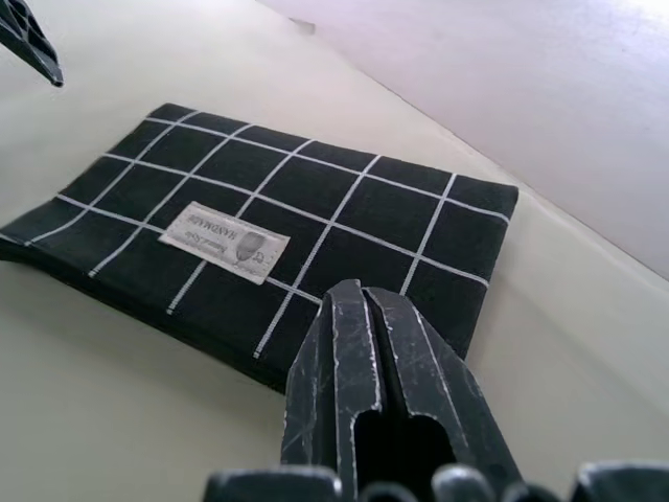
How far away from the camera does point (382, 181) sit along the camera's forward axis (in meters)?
0.200

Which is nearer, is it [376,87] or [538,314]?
[538,314]

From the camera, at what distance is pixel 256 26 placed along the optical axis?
349 mm

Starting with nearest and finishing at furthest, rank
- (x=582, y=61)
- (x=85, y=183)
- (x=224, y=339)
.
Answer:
(x=224, y=339) → (x=85, y=183) → (x=582, y=61)

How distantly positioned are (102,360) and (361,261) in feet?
0.372

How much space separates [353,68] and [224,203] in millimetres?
166

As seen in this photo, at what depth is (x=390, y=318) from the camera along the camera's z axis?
0.073 meters

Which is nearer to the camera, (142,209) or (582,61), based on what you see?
(142,209)

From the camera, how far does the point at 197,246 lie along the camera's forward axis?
0.587 feet

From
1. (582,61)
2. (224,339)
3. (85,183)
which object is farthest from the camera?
(582,61)

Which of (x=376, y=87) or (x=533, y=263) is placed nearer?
(x=533, y=263)

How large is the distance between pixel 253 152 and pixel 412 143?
0.093 metres

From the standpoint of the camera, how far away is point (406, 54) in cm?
30.7

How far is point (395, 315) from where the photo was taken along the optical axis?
74mm

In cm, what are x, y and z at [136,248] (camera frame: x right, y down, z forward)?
(-8.5, -0.1, 18.1)

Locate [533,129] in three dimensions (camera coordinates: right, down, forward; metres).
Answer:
(0.124, -0.074, 0.248)

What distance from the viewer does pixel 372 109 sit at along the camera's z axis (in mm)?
265

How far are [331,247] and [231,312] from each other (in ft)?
0.161

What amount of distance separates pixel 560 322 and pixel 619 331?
23 mm

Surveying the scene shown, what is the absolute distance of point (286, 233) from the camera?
18.1 cm

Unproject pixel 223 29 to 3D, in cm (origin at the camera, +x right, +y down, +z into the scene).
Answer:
(-9.1, -18.9, 34.9)

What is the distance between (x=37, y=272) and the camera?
197mm

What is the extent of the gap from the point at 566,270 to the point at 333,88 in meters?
0.187
